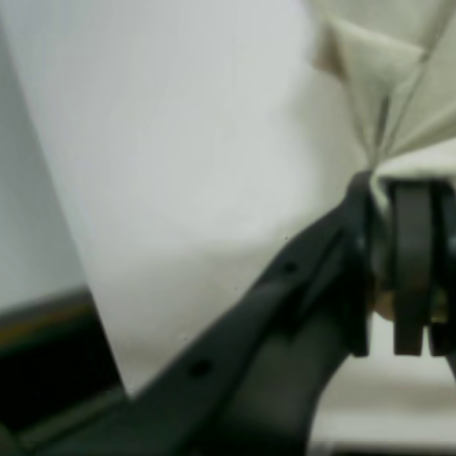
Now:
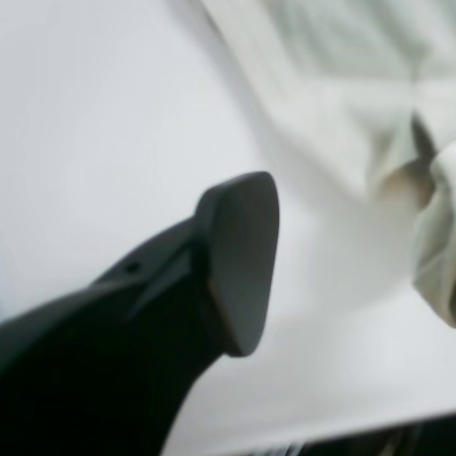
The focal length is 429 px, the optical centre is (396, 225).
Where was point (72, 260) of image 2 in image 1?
[150, 243]
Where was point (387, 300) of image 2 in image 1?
hidden
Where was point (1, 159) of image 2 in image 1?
[109, 148]
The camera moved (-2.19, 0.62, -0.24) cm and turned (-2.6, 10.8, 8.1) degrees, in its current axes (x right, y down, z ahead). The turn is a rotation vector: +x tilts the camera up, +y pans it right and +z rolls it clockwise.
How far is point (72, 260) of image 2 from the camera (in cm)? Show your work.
In image 1: (150, 243)
Lens distortion: small
Without the rotation = (150, 243) rotated by (2.6, -10.8, -8.1) degrees = (34, 270)
Parallax in x = 34 - 72 = -38 px
Pixels from centre = 34 - 396 = -362 px
Depth = (focal length × move right - pixels from centre × move ahead) / parallax = (429 × (-2.19) - (-362) × (-0.24)) / (-38) = (-939.51 - 86.88) / (-38) = -1026.39 / (-38) = 27.0 cm
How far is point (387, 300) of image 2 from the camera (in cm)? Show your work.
In image 1: hidden, so can't triangulate
Estimated depth ≈ 20.8 cm
